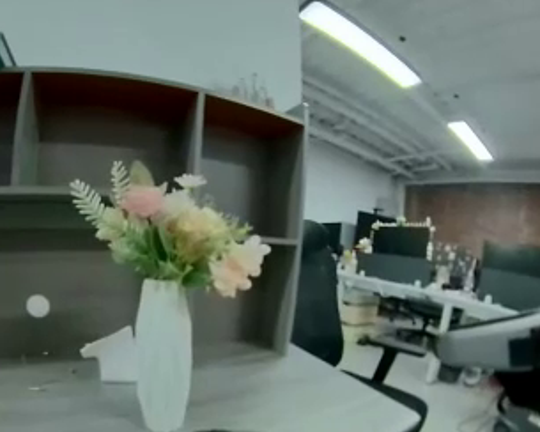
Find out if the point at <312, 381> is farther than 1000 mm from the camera No.
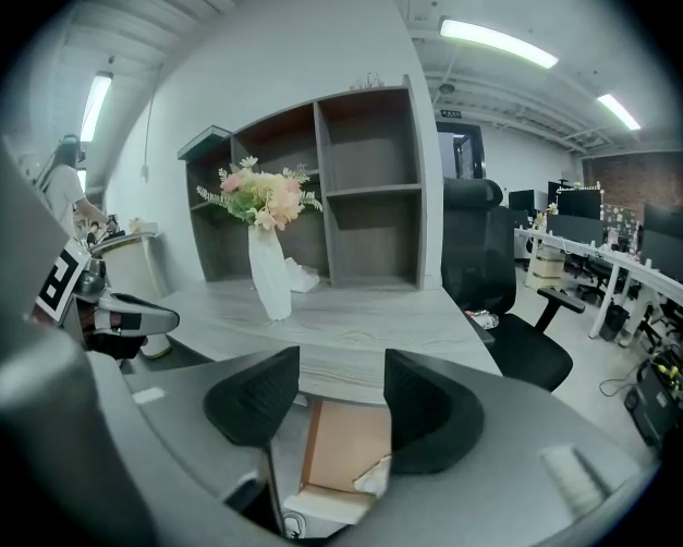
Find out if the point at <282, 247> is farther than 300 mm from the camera Yes.
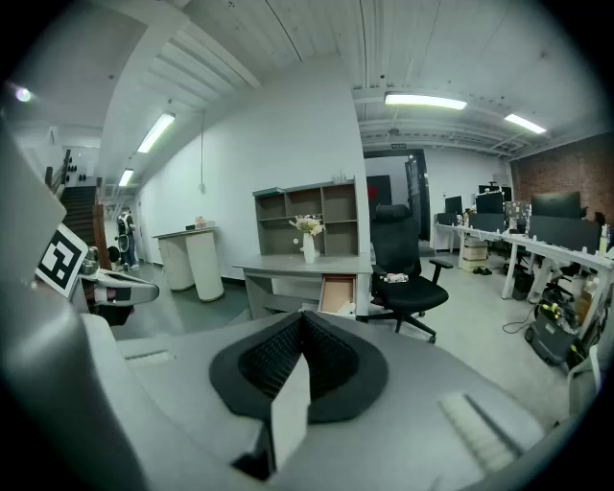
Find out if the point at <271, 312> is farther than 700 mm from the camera Yes.
